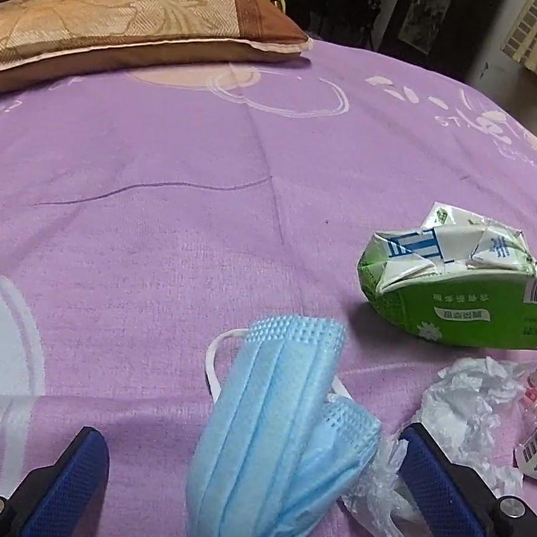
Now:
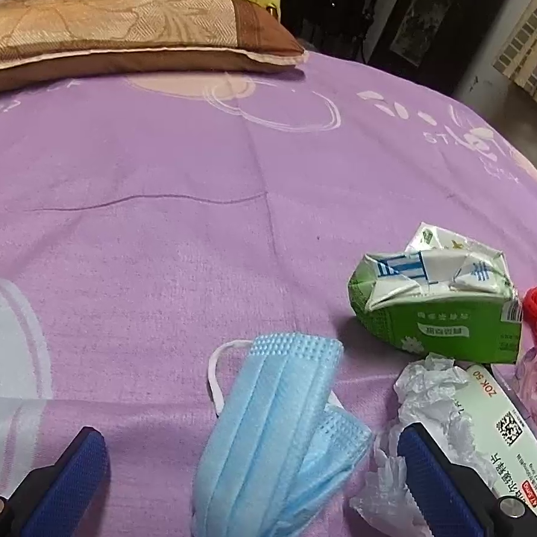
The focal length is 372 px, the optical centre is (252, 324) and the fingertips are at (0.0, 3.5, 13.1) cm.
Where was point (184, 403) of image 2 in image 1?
[181, 397]
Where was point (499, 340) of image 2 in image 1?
[522, 324]
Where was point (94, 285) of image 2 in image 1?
[90, 277]
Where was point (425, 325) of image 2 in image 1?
[442, 309]
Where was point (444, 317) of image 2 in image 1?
[462, 299]
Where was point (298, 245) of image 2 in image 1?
[305, 229]
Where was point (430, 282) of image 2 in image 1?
[445, 261]
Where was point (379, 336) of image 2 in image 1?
[393, 322]
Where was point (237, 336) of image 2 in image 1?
[239, 325]
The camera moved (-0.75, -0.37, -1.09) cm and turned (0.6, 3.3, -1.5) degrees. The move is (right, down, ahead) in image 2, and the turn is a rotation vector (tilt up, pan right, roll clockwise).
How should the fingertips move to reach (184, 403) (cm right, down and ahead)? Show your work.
Match in image 1: (181, 397)
Lens distortion: small
Without the rotation = (181, 397) rotated by (-0.6, -3.3, 1.5) degrees = (156, 400)
Parallax in x = 156 − 184 = -28 px
Pixels from centre = 156 − 252 = -96 px
Depth = (focal length × move right − pixels from centre × move ahead) ÷ parallax = (372 × (-0.75) − (-96) × (-1.09)) ÷ (-28) = (-279 − 104.64) ÷ (-28) = -383.64 ÷ (-28) = 13.7 cm
Right of the camera = (x − centre x) × depth ÷ focal length = (184 − 252) × 13.7 ÷ 372 = -2.5 cm
Down from the camera = (y − centre y) × depth ÷ focal length = (403 − 324) × 13.7 ÷ 372 = 2.9 cm
From the fingertips = (right, down, depth) − fingertips = (-2.5, 2.9, 13.7) − (0.0, 3.5, 13.1) = (-2.5, -0.6, 0.6) cm
If I closed now, would that point be between the fingertips? maybe
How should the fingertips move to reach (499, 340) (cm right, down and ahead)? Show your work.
Match in image 1: (522, 324)
Lens distortion: too large to triangulate
Estimated depth ≈ 14.2 cm
Right of the camera ≈ 11.2 cm
Down from the camera ≈ 0.7 cm
From the fingertips = (right, down, depth) − fingertips = (11.2, 0.7, 14.2) − (0.0, 3.5, 13.1) = (11.2, -2.8, 1.1) cm
If I closed now, would that point be between the fingertips? no
